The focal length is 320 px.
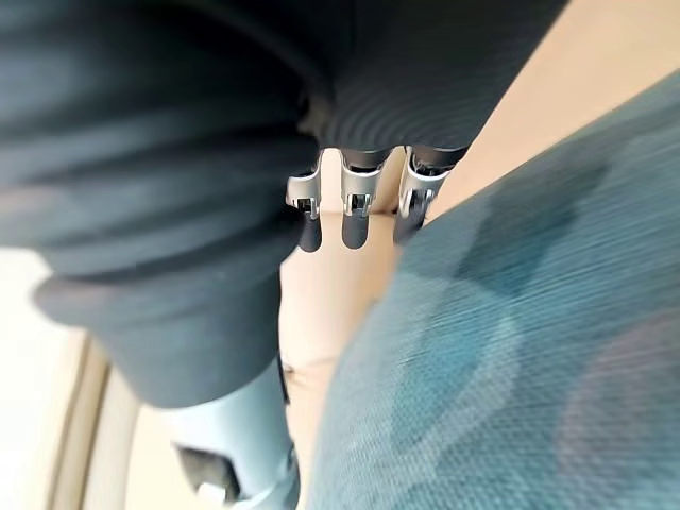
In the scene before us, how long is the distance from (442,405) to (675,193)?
8.1 centimetres

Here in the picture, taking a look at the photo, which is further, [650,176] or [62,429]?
[62,429]

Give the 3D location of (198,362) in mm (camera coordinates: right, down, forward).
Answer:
(-30, 21, 72)

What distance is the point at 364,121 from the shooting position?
0.067 meters

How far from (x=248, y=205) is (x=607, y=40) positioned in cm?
25.8

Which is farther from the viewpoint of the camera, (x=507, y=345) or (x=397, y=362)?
(x=397, y=362)

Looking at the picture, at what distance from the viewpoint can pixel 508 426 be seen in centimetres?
7.6

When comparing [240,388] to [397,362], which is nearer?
[240,388]

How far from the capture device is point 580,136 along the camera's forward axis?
0.368 feet

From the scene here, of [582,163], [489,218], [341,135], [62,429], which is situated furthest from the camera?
[62,429]

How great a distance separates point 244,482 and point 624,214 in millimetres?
119

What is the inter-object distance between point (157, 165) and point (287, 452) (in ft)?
0.288

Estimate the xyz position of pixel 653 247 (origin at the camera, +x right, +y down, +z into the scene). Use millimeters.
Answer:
(72, -5, 71)

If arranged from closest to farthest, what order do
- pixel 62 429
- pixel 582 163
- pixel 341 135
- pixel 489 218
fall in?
pixel 341 135, pixel 582 163, pixel 489 218, pixel 62 429

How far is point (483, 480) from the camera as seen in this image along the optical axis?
7.6 cm

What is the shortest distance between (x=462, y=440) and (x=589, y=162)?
3.67 inches

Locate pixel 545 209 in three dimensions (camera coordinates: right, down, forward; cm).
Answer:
(6.6, -1.8, 9.9)

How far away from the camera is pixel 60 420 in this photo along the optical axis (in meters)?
0.385

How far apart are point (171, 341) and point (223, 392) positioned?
0.021m

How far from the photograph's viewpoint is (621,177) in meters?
0.084

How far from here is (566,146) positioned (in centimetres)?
11.4

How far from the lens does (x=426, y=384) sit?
0.362 feet

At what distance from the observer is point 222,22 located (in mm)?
33
